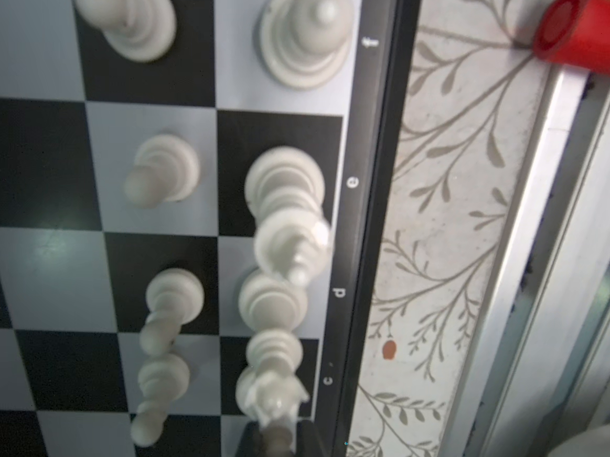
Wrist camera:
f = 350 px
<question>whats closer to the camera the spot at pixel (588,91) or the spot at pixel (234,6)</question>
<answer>spot at pixel (234,6)</answer>
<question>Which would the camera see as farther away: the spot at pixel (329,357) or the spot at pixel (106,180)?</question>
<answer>spot at pixel (329,357)</answer>
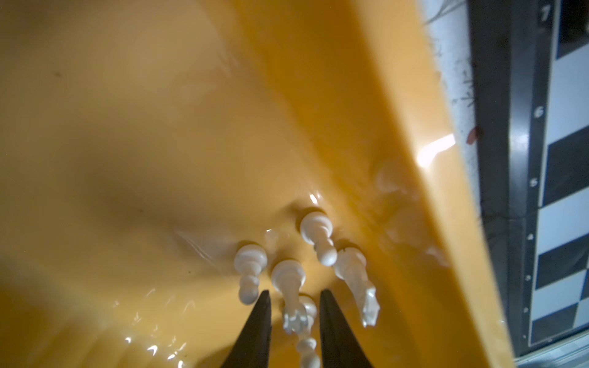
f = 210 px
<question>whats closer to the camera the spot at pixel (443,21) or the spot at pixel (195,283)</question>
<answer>spot at pixel (443,21)</answer>
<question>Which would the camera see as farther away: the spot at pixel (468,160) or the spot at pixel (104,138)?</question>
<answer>spot at pixel (468,160)</answer>
